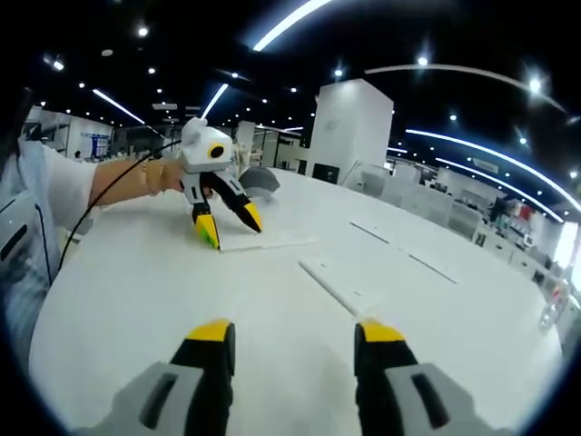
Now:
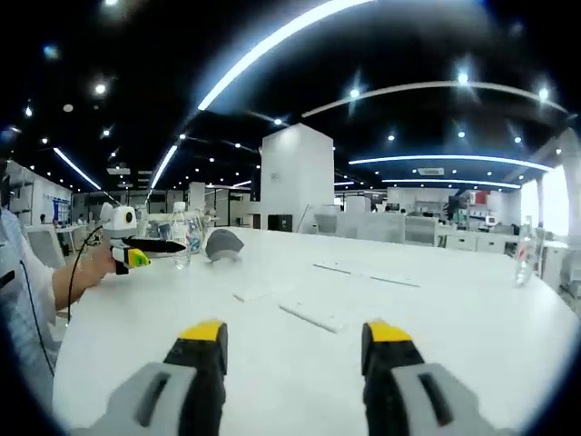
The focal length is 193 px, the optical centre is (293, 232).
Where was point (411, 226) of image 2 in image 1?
[456, 213]
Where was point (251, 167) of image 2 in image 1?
[306, 114]
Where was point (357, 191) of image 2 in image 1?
[408, 161]
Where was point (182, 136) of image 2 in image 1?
[235, 75]
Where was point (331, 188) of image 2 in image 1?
[384, 151]
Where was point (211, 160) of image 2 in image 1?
[264, 101]
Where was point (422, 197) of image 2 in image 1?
[471, 188]
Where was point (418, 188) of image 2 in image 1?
[468, 178]
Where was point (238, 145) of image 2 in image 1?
[294, 90]
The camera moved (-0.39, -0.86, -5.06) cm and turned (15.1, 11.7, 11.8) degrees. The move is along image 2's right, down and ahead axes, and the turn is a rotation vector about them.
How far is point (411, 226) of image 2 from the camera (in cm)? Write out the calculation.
Match in image 1: (456, 213)
Lens distortion: too large to triangulate
Depth ≈ 176.6 cm
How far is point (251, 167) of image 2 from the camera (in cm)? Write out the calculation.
Match in image 1: (306, 114)
Lens distortion: too large to triangulate
Depth ≈ 487.0 cm
